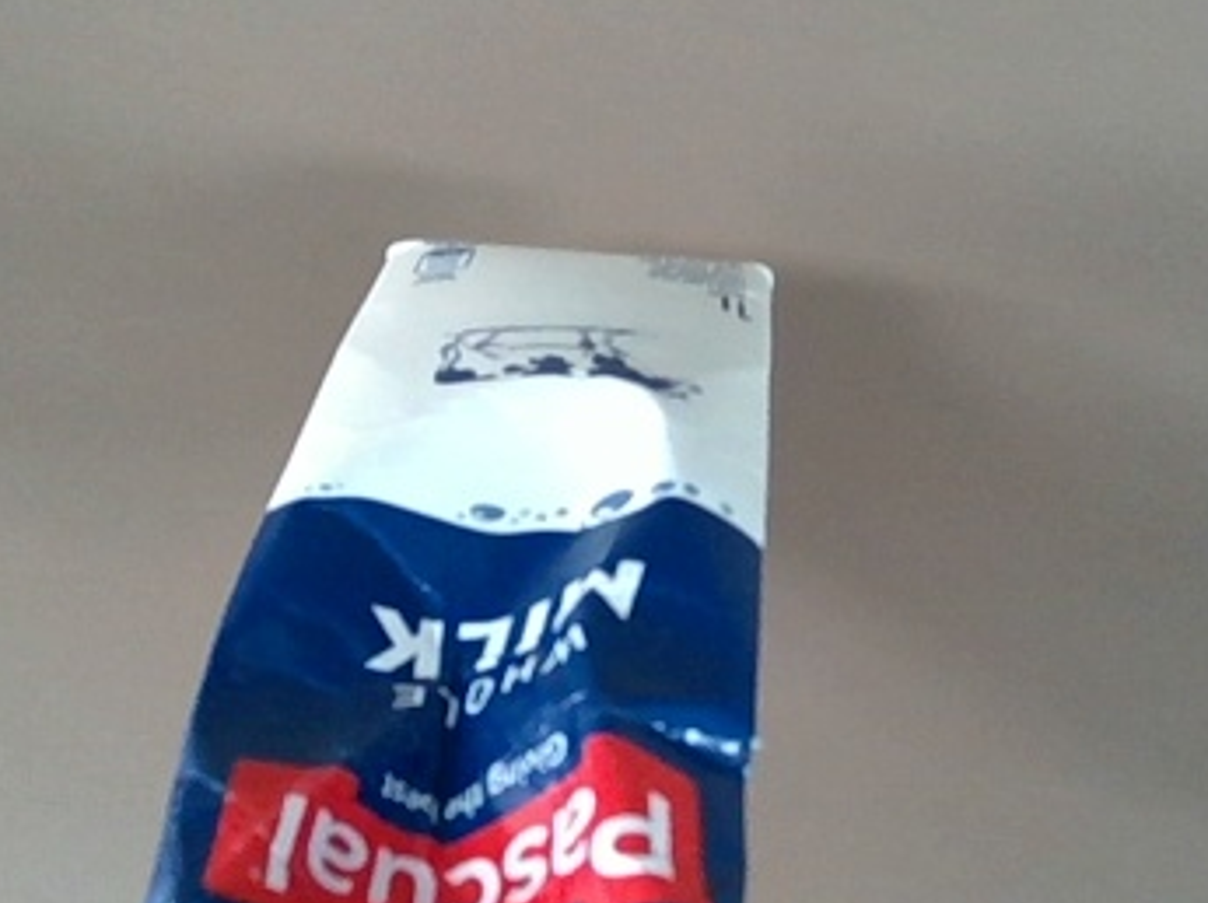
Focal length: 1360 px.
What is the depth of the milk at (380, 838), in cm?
12.9
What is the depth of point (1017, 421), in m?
0.379
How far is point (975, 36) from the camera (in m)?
0.333
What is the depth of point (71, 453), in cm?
43.3
